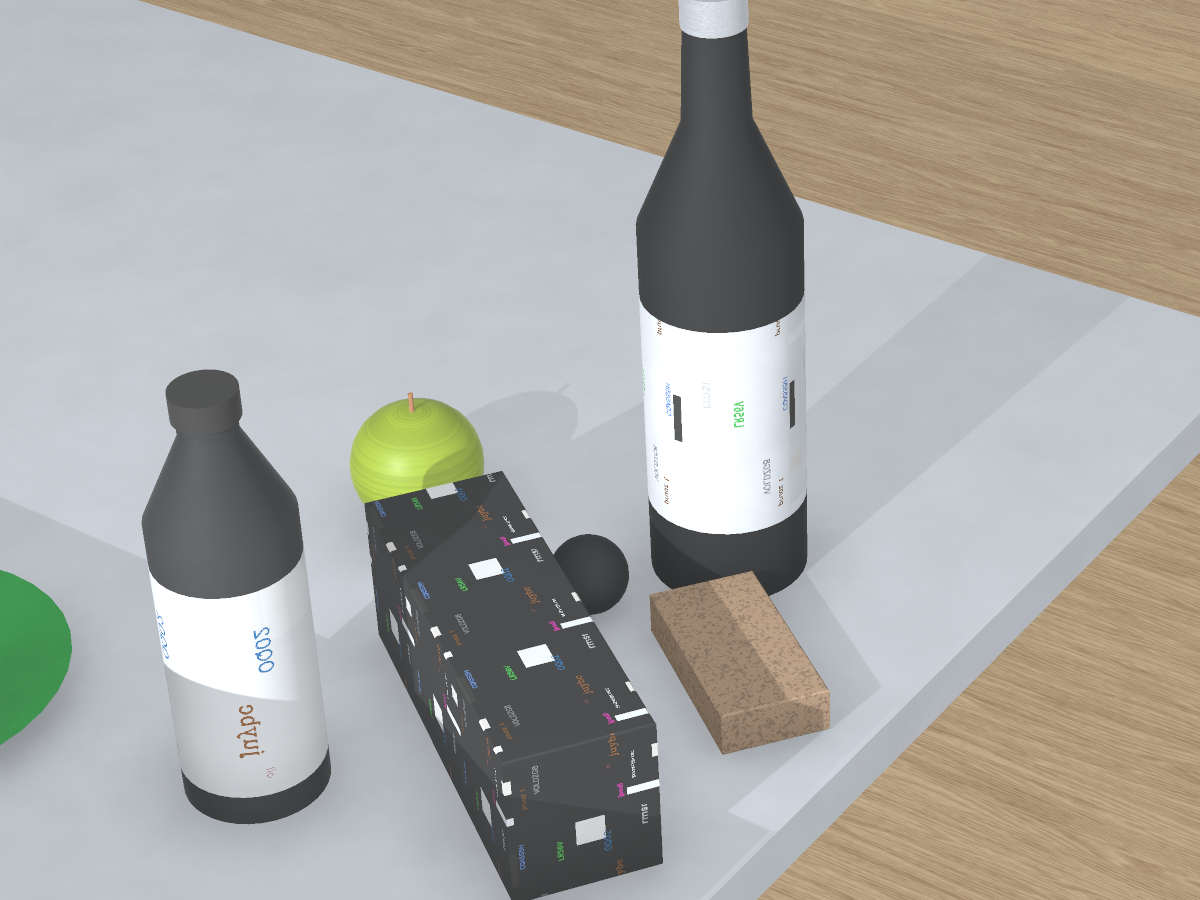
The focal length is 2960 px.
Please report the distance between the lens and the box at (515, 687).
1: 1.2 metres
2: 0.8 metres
1: 1.2 metres
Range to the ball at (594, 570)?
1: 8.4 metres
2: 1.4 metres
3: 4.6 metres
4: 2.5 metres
2: 1.4 metres
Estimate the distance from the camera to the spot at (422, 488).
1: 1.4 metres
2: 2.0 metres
1: 1.4 metres
